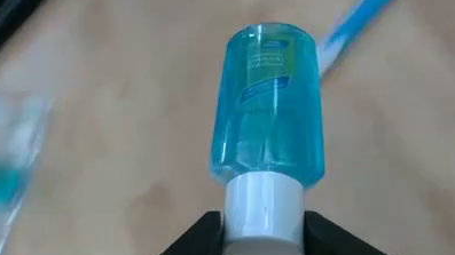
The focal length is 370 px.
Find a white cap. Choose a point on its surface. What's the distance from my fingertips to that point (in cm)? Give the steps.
Where the fingertips would meet: pixel (260, 225), depth ≈ 11.0 cm
White cap: pixel (265, 194), depth ≈ 9.6 cm
Forward = object depth - fingertip depth = 9.6 - 11.0 = -1.4 cm
Right of the fingertips ≈ 0.0 cm
Down from the fingertips ≈ -1.0 cm
Straight-line distance = √(forward² + right² + down²) = √((-1.4)² + 0.0² + (-1.0)²) = 1.7 cm
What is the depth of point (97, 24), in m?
0.355
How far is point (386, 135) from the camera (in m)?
0.195
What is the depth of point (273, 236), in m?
0.090
